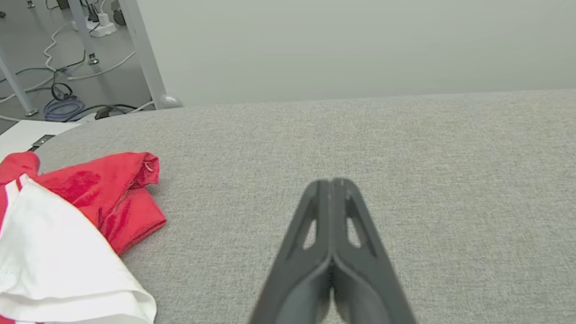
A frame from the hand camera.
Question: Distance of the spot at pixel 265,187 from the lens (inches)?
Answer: 13.4 inches from the camera.

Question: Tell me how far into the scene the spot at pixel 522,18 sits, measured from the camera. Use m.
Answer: Maybe 0.591 meters.

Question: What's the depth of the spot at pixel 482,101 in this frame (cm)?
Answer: The camera is 42.4 centimeters from the spot at pixel 482,101.

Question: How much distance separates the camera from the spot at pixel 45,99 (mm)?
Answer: Its depth is about 1377 millimeters.

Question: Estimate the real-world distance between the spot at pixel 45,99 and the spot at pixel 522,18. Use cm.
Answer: Somewhere around 134.9 centimeters.

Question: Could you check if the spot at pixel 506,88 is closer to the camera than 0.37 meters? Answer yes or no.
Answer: no

